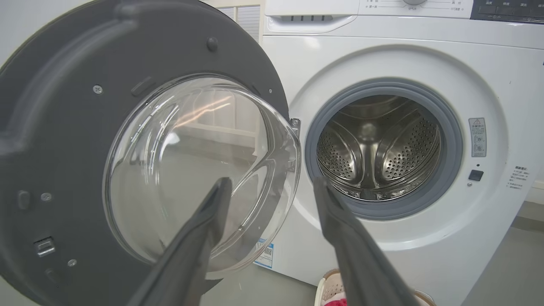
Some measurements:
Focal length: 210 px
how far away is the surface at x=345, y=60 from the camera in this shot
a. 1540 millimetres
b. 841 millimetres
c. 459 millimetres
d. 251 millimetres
c. 459 millimetres

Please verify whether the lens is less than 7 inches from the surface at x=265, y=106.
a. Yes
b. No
b. No

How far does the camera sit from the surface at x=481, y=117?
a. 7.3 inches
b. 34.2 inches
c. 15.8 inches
c. 15.8 inches

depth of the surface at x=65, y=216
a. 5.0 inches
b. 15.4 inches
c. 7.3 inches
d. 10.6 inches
c. 7.3 inches

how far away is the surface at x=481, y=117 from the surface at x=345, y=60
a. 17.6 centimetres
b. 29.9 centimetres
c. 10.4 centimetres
b. 29.9 centimetres

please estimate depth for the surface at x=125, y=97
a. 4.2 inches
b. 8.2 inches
b. 8.2 inches

